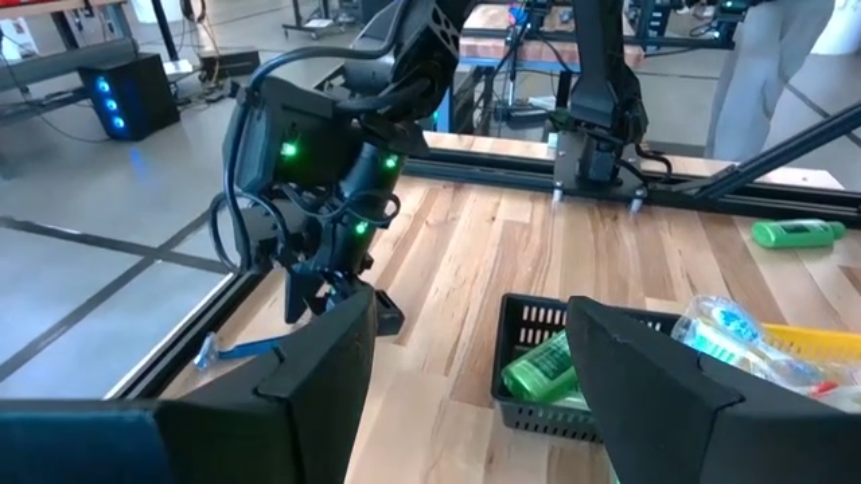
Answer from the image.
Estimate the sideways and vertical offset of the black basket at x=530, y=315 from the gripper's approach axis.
right by 0.076 m, down by 0.136 m

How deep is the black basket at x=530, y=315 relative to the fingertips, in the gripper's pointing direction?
roughly 0.248 m

